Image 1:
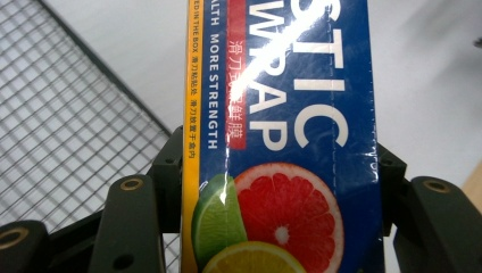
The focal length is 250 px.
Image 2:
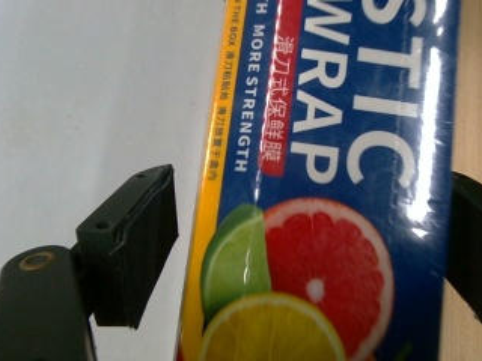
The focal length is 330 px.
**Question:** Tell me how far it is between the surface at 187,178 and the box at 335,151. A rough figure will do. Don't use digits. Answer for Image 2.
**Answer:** Twelve centimetres.

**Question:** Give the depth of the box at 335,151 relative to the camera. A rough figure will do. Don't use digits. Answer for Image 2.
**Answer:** Six centimetres.

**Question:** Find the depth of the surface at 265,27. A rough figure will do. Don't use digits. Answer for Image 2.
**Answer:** Seven centimetres.

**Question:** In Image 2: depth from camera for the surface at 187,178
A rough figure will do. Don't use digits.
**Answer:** Seventeen centimetres.

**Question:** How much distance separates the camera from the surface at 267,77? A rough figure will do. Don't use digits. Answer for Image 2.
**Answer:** Seven centimetres.

